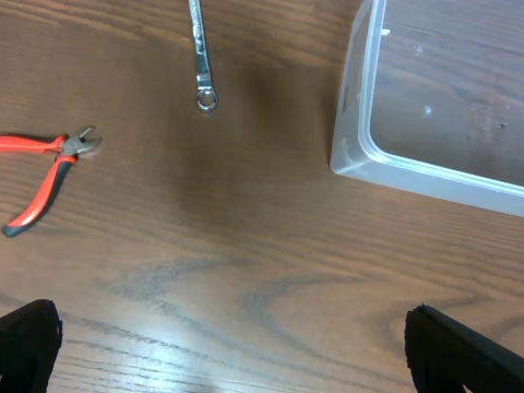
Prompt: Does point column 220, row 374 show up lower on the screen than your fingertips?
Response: yep

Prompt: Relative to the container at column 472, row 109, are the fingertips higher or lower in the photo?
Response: lower

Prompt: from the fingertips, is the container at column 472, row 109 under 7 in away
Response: nope

